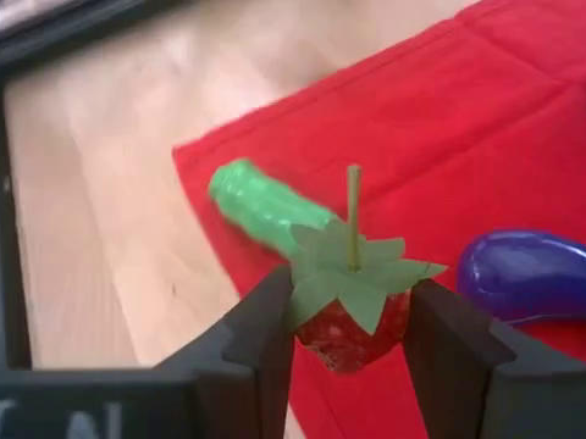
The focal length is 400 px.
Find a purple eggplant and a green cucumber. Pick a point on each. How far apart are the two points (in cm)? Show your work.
Purple eggplant: pixel (549, 279), depth ~ 14.9 cm
Green cucumber: pixel (259, 206), depth ~ 18.9 cm
Offset in the image plane ~ 12.0 cm
Depth offset = 18.9 - 14.9 = 4.0 cm
Straight-line distance = sqrt(offset in the image plane**2 + depth offset**2) = sqrt(12.0**2 + 4.0**2) = 12.6 cm
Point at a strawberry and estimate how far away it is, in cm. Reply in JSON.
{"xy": [348, 310], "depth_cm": 8.7}
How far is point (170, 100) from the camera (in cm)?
29.4
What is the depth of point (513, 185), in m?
0.20
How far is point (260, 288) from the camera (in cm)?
8.5
